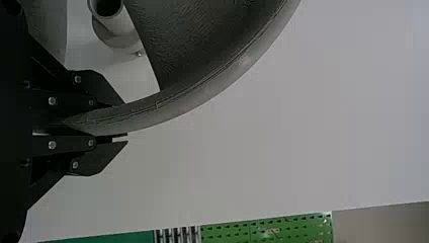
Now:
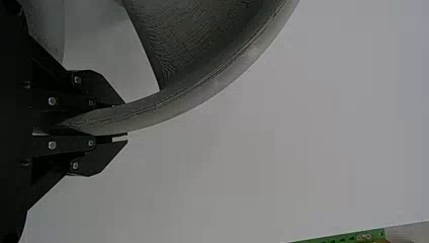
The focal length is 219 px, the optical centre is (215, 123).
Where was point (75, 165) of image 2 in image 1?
on the gripper
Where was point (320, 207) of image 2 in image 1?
[247, 202]
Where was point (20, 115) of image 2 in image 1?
on the gripper
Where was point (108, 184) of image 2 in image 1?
[103, 177]
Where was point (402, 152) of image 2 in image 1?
[302, 169]
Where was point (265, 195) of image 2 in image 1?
[211, 192]
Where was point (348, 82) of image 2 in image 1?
[271, 121]
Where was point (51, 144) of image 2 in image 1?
on the gripper
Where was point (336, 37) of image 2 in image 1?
[265, 91]
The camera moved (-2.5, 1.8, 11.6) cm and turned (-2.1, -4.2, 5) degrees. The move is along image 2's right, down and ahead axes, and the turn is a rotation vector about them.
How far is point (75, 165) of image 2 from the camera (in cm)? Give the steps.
Match in image 1: it moves with the camera, so can't triangulate
Depth ≈ 10.6 cm
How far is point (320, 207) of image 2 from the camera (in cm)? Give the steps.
Match in image 1: (247, 202)
Lens distortion: small
Without the rotation = (247, 202) rotated by (2.1, 4.2, -5) degrees = (270, 190)
Parallax in x = 270 − 320 = -50 px
Pixels from centre = 270 − 215 = 55 px
Depth = (focal length × move right − pixels from centre × move ahead) / parallax = (219 × (-2.5) − 55 × 11.6) / (-50) = (-547.5 − 638) / (-50) = -1185.5 / (-50) = 23.7 cm
